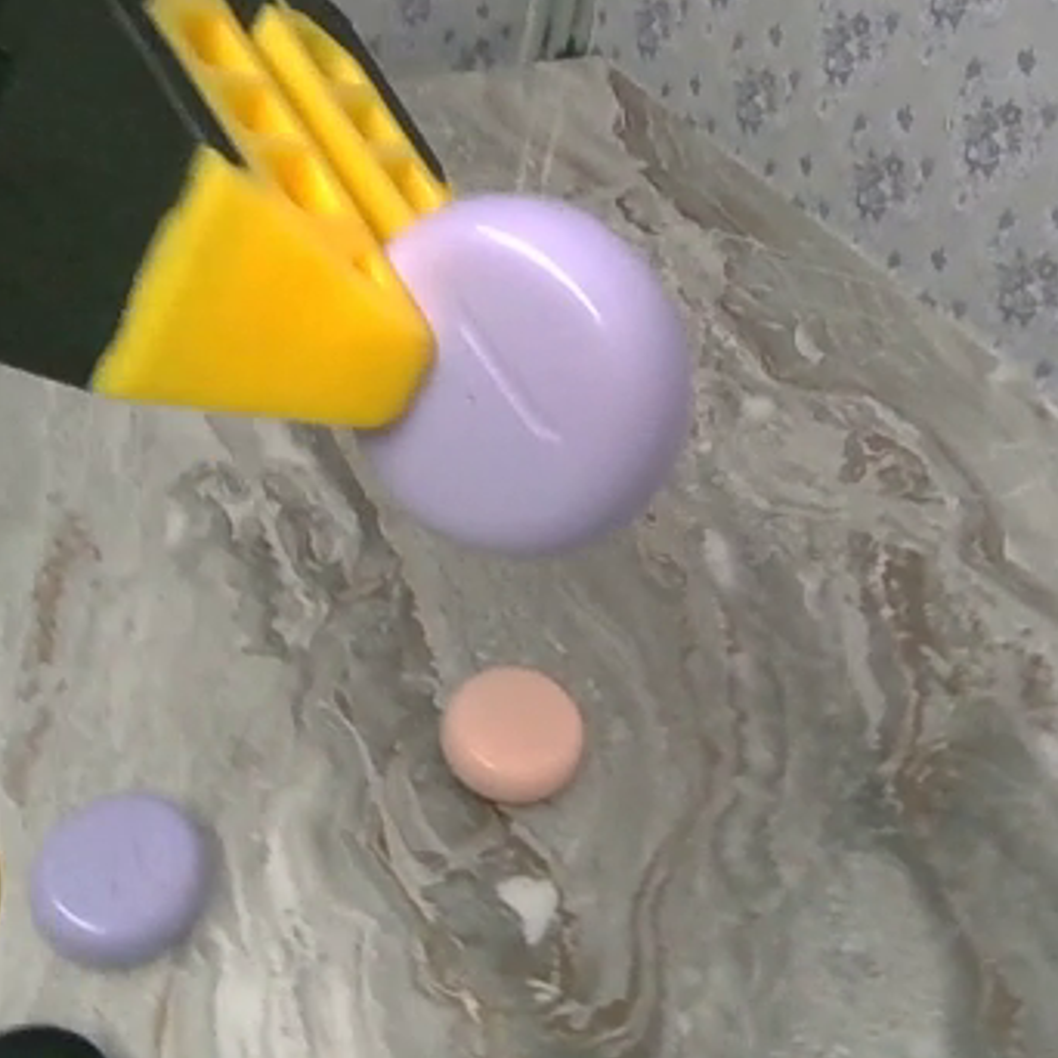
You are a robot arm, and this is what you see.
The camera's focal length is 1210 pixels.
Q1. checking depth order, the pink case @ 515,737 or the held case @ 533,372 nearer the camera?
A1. The held case

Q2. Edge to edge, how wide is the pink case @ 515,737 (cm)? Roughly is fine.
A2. Around 5 cm

